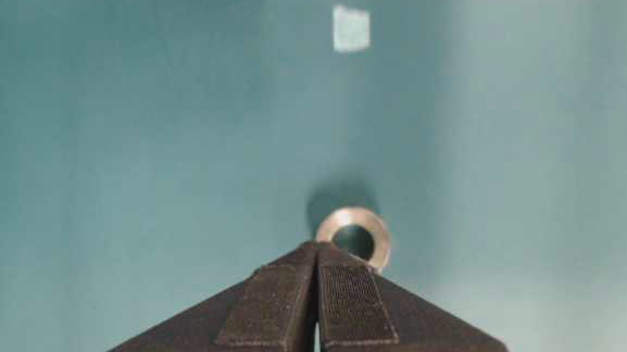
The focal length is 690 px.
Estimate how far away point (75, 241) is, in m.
0.24
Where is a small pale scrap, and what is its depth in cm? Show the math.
Position in the image: (351, 22)
Endpoints: (351, 9), (351, 51)
Span in the image = 51 - 9 = 42 px
Real span ≈ 1.4 cm
Depth = focal length * real span / span in the image = 690 * 1.4 / 42 = 23.0 cm
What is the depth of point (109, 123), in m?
0.23
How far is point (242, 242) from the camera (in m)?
0.24
